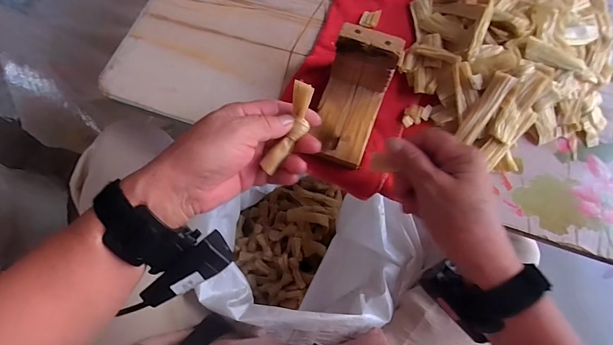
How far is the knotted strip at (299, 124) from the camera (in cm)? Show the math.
Edge pixels: (310, 85), (271, 175)
Actual size parallel to the image plane: about 8.4 cm
Apparent size = sqrt((310 - 271)^2 + (175 - 85)^2) = 98 px
Focal length: about 370 px
Depth = focal length * actual size / apparent size = 370 * 8.4 / 98 = 31.7 cm
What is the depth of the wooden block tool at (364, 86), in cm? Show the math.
Edge pixels: (374, 30), (331, 161)
Actual size parallel to the image plane: about 13.2 cm
Apparent size = sqrt((374 - 331)^2 + (161 - 30)^2) = 138 px
Depth = focal length * actual size / apparent size = 370 * 13.2 / 138 = 35.4 cm
